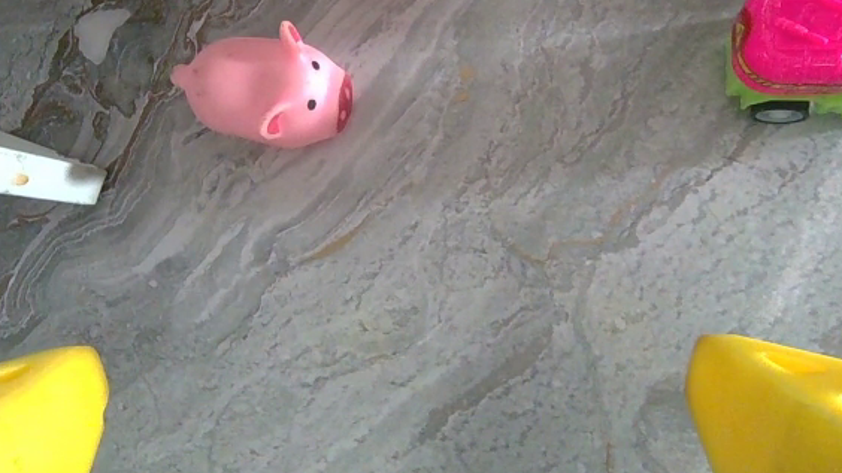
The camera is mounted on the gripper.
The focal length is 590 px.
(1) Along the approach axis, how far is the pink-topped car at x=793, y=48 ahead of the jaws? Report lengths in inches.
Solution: 2.3 in in the pointing direction.
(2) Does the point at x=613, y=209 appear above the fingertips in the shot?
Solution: Yes.
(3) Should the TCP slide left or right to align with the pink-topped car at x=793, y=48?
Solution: The answer is right.
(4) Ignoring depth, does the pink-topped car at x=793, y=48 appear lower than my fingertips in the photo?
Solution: No.
